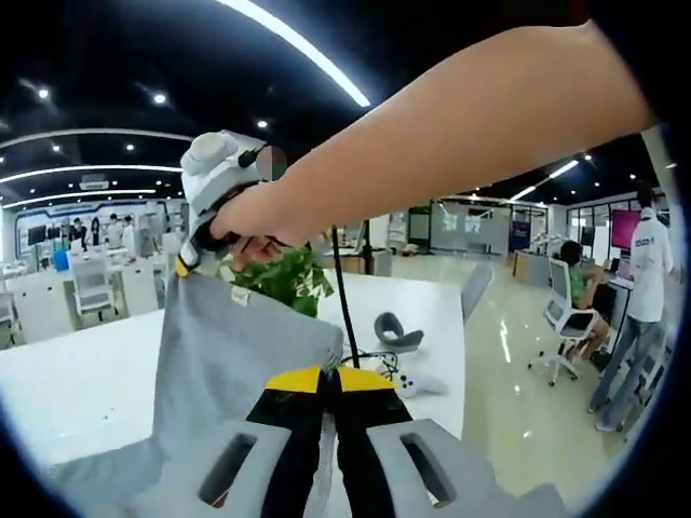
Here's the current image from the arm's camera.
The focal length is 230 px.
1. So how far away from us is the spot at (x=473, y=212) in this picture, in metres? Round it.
Close to 5.80 m.
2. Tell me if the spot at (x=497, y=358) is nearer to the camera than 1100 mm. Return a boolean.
false
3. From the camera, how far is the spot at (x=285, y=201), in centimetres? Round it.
The depth is 15 cm.
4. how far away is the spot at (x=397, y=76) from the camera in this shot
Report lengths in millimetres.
1912 mm.
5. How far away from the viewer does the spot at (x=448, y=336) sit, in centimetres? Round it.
Approximately 73 cm.
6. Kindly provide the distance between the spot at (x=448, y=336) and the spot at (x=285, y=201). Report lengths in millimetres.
Just about 784 mm.
